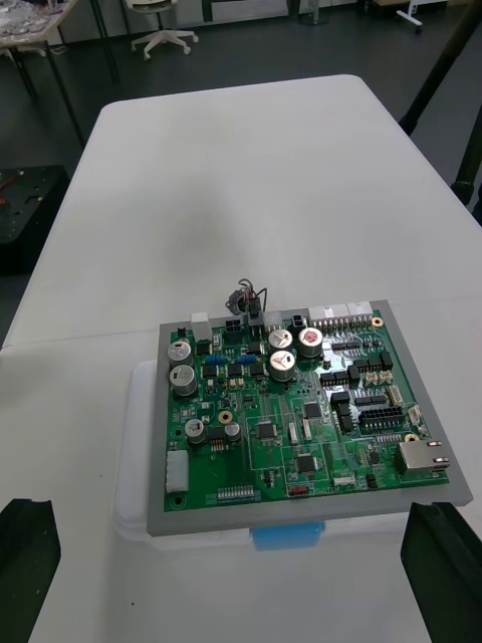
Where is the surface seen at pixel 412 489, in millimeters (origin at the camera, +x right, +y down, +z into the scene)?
(105, 99, 232)

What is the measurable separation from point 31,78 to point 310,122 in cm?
411.0

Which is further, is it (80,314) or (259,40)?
(259,40)

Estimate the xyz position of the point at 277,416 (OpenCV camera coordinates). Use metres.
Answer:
(0.029, 0.064, 0.269)

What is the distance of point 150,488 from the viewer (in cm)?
24.5

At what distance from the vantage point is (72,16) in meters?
4.15

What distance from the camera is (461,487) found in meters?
0.23

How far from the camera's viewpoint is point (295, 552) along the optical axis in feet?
1.12

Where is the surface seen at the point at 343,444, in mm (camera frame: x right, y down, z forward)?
(70, 78, 253)

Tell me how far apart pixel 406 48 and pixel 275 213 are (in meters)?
3.78

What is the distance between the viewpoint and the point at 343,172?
2.451ft

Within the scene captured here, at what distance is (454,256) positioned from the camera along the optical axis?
0.57 metres

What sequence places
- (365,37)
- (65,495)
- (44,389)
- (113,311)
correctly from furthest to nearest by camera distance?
1. (365,37)
2. (113,311)
3. (44,389)
4. (65,495)

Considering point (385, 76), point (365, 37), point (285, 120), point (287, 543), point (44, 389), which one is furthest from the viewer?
point (365, 37)

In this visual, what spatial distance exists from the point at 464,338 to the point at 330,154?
496mm

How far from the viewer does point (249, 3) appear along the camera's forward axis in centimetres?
417.4

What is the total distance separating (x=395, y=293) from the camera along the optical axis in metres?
0.53

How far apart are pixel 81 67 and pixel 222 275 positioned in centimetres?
442.9

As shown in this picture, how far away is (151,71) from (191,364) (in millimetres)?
4155

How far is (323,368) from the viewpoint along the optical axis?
0.29 m

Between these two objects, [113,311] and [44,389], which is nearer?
[44,389]

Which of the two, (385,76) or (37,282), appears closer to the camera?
(37,282)

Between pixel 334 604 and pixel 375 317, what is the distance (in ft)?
0.77
